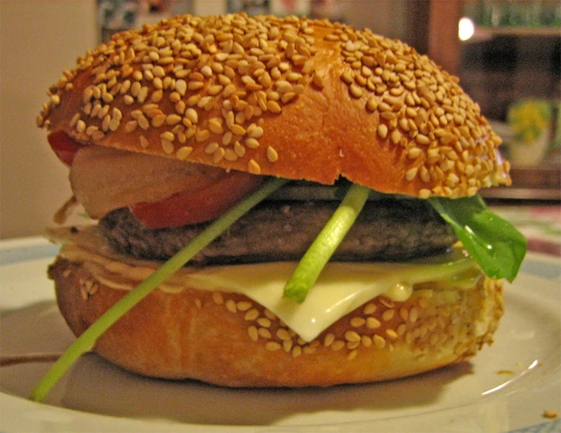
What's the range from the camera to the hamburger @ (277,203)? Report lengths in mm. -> 213
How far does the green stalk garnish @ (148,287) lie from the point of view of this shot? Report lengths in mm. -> 198
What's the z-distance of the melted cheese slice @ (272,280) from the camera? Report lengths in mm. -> 200
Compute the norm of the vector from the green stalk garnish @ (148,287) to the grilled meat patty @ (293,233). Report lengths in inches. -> 1.4
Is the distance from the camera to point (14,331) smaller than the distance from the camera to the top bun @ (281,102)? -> No
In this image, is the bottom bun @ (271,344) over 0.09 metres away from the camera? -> Yes
